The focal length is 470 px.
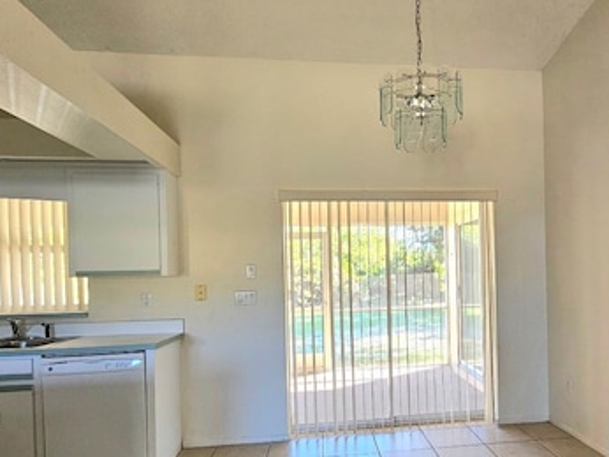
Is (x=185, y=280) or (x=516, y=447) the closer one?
(x=516, y=447)

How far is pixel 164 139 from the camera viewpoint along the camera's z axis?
3719 mm

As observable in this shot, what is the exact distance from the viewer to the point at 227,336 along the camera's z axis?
398cm

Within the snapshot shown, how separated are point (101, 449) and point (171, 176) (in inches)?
78.7

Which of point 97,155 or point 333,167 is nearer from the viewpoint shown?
point 97,155

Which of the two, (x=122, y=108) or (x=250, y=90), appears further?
(x=250, y=90)

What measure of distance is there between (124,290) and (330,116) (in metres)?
2.18

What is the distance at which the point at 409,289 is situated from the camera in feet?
13.1

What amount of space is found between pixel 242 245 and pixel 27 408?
1800 mm

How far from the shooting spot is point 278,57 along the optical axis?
407cm

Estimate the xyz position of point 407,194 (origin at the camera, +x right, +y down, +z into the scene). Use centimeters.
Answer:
(91, -29, 400)

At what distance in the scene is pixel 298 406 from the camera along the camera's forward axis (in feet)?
13.1

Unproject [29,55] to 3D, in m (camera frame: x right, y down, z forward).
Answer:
(-1.02, -0.65, 2.07)

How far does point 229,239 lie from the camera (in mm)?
4053

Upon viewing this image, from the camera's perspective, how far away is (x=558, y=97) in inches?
148

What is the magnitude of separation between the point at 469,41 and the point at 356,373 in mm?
2885

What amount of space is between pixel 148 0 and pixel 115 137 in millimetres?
1224

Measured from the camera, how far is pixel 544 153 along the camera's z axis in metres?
4.00

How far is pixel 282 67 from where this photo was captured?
13.5ft

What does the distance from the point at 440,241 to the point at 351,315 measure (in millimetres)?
1030

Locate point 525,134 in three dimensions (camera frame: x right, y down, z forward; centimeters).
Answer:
(200, -84, 404)
